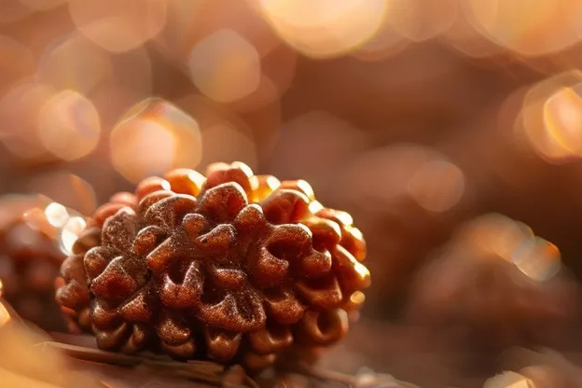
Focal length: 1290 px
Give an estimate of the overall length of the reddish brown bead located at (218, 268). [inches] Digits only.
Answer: 0.8
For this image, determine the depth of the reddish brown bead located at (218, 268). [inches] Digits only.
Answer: 3.5
